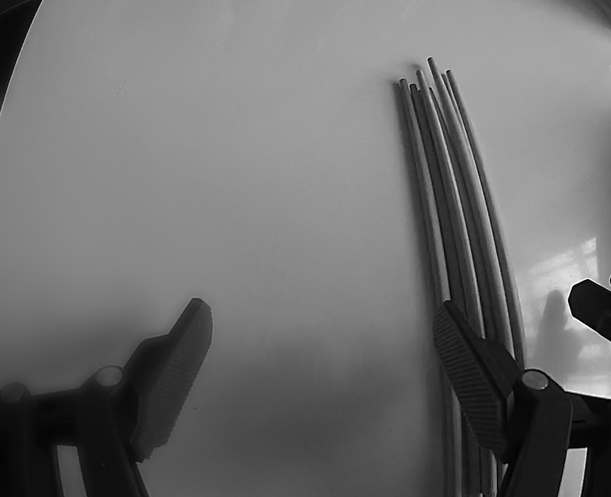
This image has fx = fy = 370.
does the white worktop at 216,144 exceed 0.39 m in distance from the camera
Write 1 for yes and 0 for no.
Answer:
0
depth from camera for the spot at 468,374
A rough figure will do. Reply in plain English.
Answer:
0.09 m, roughly.
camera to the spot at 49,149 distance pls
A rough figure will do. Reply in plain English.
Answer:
It's roughly 0.18 m from the lens.
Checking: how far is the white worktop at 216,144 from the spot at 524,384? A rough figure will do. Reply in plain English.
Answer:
That's roughly 0.17 m.
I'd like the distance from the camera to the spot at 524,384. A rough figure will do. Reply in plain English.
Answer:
0.07 m, roughly.
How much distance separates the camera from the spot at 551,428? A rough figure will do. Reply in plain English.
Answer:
About 0.06 m.
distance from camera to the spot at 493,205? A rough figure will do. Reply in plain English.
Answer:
I'd estimate 0.18 m.
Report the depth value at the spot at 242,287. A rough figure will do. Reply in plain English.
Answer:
I'd say 0.16 m.
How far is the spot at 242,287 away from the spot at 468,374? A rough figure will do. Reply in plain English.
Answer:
It comes to 0.11 m.
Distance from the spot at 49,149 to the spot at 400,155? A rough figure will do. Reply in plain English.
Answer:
approx 0.21 m
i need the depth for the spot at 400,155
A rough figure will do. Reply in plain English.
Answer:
Its depth is about 0.19 m.
